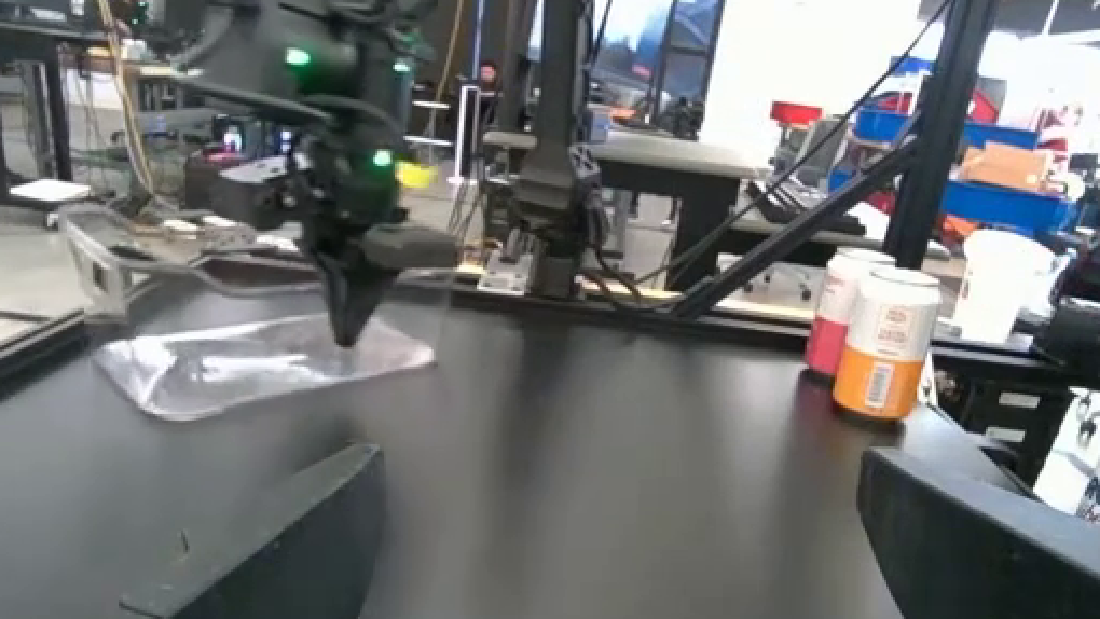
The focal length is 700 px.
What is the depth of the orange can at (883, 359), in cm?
62.6
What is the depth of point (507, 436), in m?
0.511
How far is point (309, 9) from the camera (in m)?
0.397
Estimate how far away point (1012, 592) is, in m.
0.078
